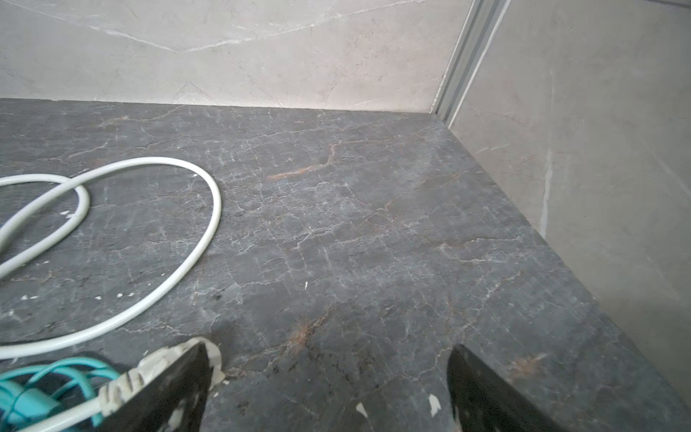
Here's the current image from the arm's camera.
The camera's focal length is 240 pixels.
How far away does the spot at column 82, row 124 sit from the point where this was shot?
Approximately 30.8 cm.
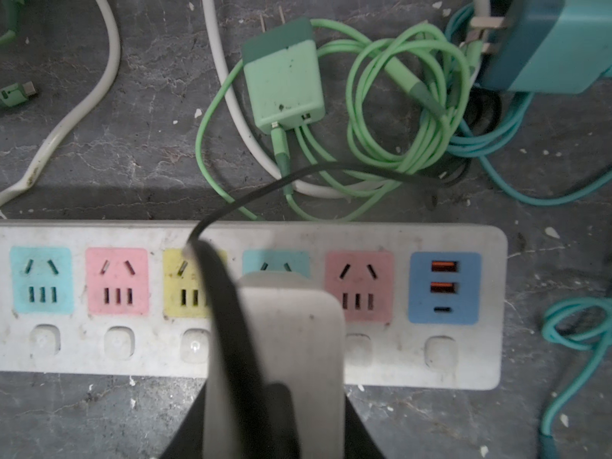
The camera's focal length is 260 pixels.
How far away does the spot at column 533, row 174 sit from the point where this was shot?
Approximately 17.9 cm.
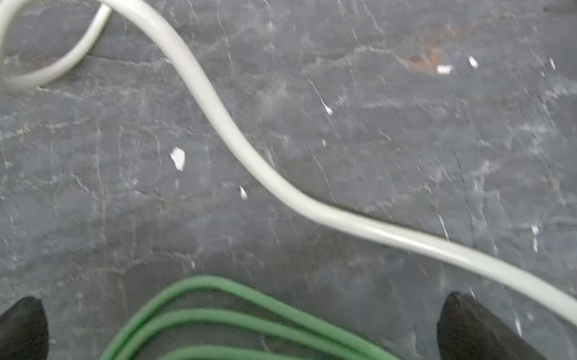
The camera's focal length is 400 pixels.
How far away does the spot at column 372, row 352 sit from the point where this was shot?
Approximately 14.4 cm.
